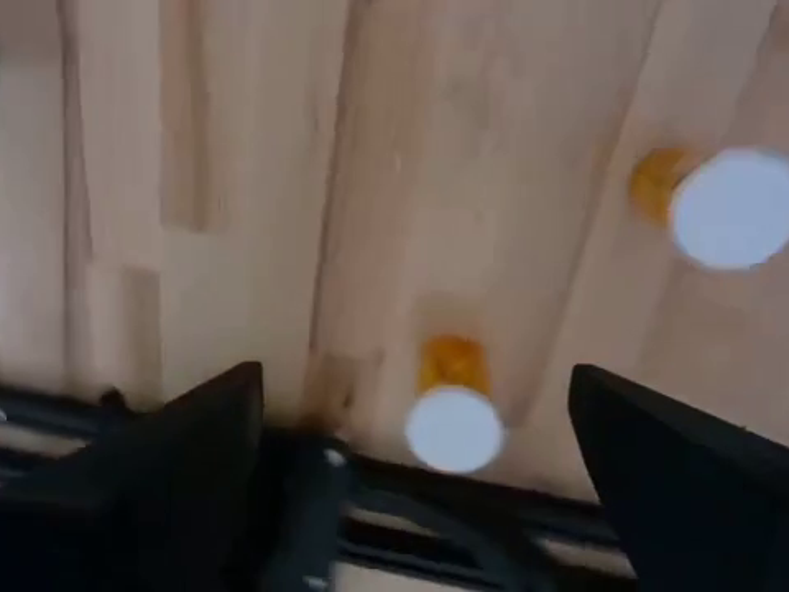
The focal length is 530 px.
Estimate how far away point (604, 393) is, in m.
0.094
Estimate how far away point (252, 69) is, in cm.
26.8
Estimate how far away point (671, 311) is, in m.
0.291
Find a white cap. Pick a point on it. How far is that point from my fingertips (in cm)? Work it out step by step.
Where the fingertips would meet: pixel (427, 394), depth ≈ 11.0 cm
White cap: pixel (742, 198), depth ≈ 20.3 cm
Forward = object depth - fingertip depth = 20.3 - 11.0 = 9.3 cm
Right of the fingertips ≈ 13.0 cm
Down from the fingertips ≈ -5.9 cm
Distance = √(forward² + right² + down²) = √(9.3² + 13.0² + (-5.9)²) = 17.0 cm
